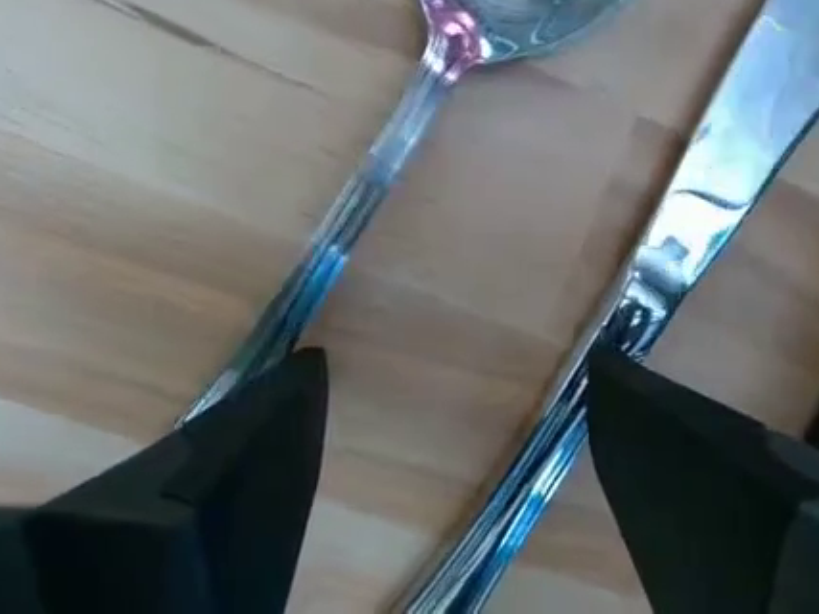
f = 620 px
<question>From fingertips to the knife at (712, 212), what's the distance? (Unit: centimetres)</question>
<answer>5.5 centimetres</answer>
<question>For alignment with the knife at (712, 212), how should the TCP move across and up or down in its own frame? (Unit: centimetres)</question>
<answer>4.6 centimetres to the right and 2.6 centimetres up</answer>
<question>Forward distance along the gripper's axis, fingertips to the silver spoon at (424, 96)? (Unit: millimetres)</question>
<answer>16 millimetres</answer>
